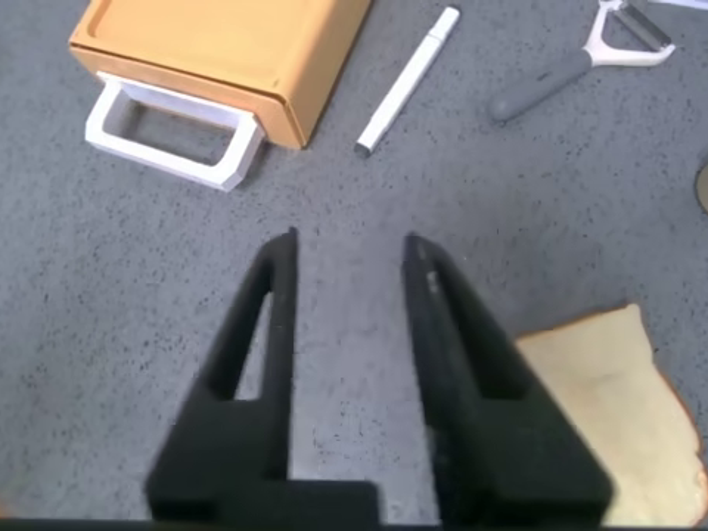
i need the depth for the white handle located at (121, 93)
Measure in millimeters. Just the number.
405
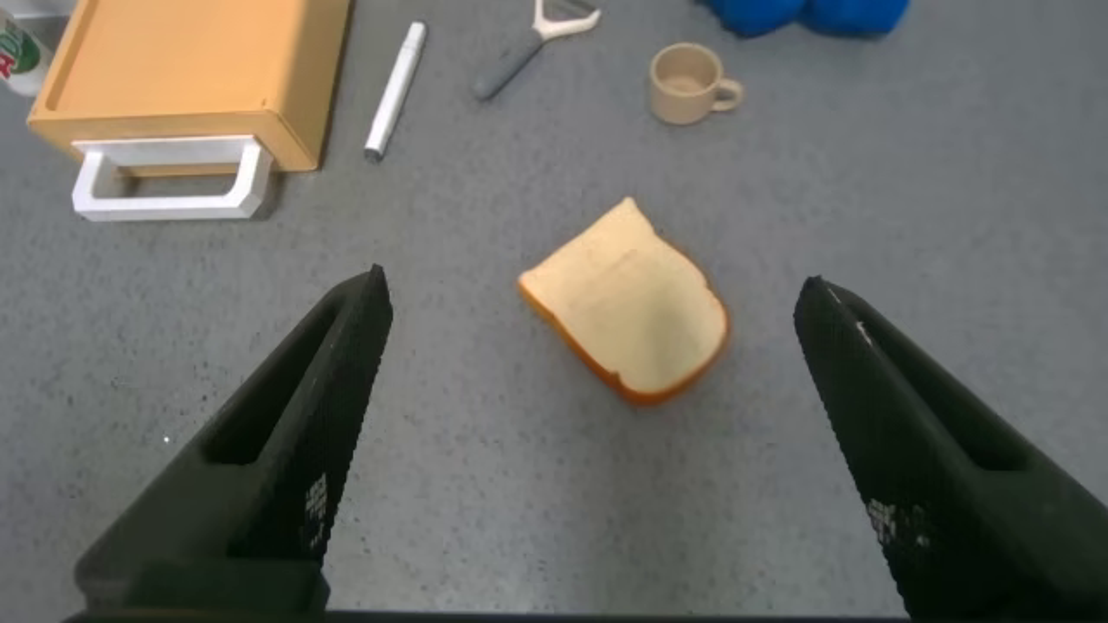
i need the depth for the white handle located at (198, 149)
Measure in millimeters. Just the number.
436
